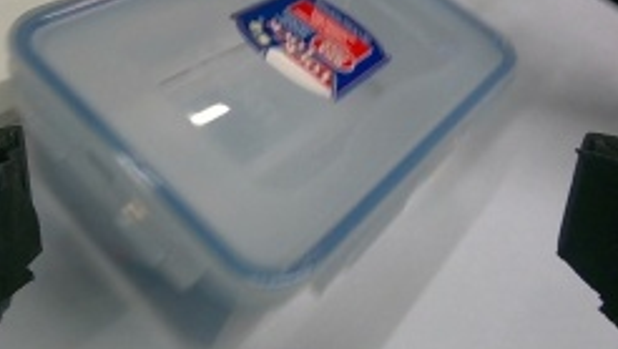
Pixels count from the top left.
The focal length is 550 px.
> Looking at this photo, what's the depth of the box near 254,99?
0.176 meters.
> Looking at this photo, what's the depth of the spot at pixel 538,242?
0.286 meters.
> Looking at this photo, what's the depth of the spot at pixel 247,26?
0.195 meters.
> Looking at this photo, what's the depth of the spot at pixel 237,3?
0.203 meters.
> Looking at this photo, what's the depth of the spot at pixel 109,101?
0.155 meters.
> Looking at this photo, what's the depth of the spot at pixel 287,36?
0.200 meters.
